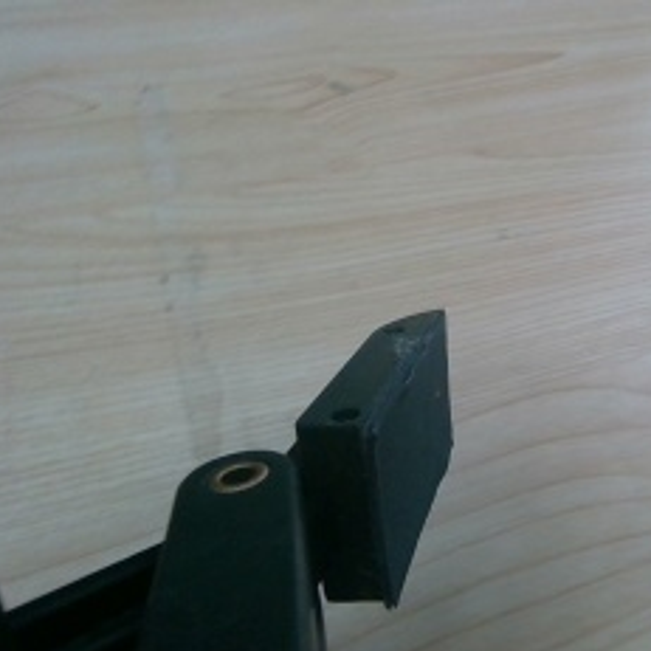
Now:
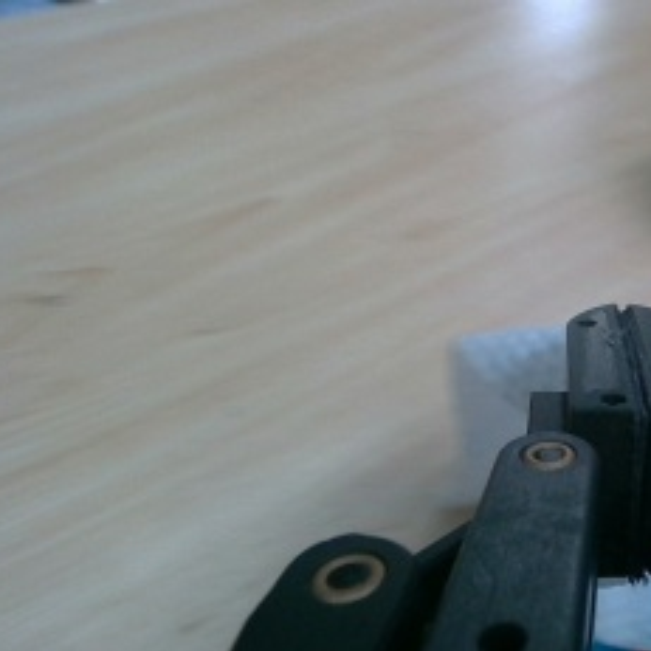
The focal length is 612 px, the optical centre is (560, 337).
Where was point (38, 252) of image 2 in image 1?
[337, 45]
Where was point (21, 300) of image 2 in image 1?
[317, 81]
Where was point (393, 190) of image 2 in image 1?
out of view
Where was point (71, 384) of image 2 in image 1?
[352, 165]
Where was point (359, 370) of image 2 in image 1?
[631, 231]
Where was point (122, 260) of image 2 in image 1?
[411, 71]
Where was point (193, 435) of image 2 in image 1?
[459, 244]
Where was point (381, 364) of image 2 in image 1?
out of view
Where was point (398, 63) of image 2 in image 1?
out of view
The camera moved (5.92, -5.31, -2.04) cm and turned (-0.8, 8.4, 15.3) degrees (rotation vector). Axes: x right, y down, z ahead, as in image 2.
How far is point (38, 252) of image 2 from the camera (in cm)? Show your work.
In image 1: (337, 45)
Lens distortion: too large to triangulate
Estimated depth ≈ 24.2 cm
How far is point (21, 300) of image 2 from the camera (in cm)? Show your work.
In image 1: (317, 81)
Lens distortion: too large to triangulate
Estimated depth ≈ 22.9 cm
